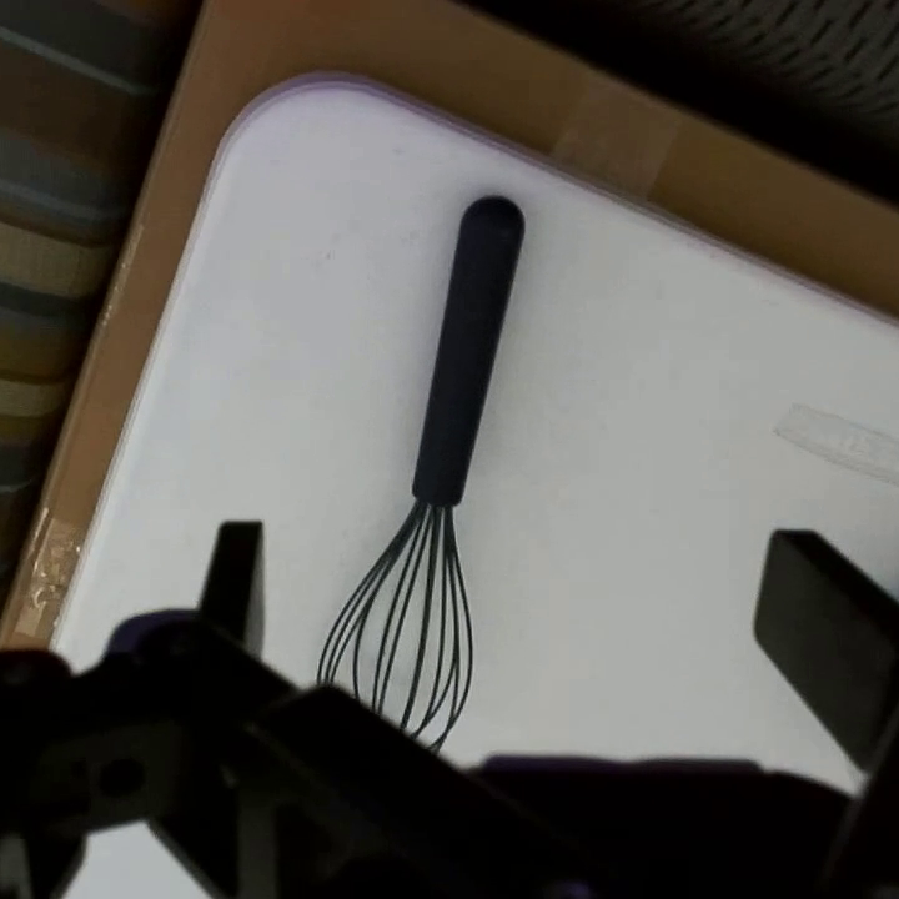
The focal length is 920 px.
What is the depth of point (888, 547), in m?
0.44
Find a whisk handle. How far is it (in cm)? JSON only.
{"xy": [491, 222], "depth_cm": 34.3}
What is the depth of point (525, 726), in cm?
47.7
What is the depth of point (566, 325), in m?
0.38
